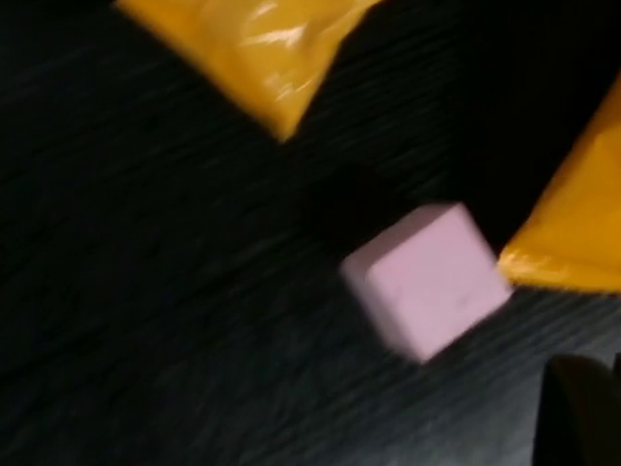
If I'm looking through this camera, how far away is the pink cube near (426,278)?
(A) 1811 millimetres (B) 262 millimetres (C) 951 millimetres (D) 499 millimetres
B
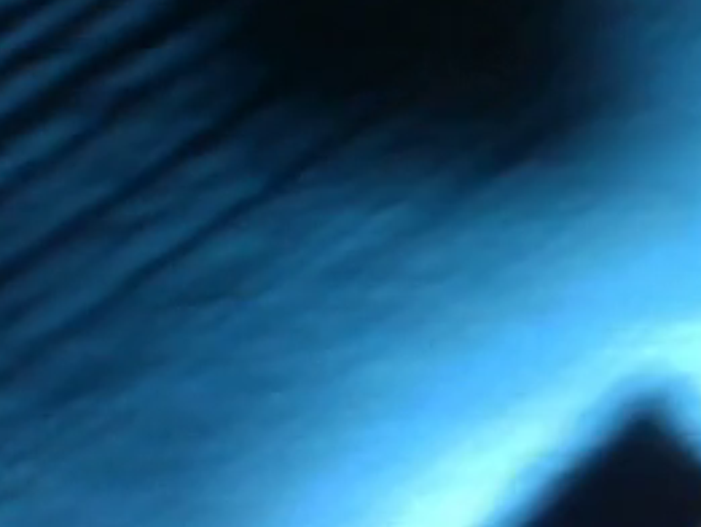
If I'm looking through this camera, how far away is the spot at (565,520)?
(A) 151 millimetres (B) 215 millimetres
B
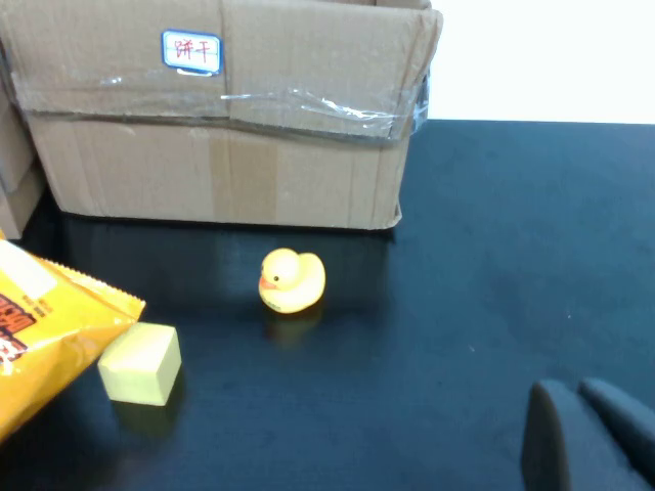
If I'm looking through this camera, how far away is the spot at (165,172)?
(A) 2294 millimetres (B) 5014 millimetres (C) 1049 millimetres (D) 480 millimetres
D
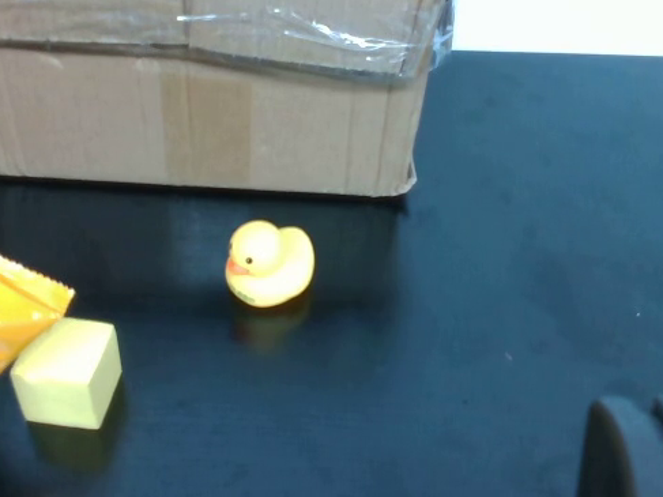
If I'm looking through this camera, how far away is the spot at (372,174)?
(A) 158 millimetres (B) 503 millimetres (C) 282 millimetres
B
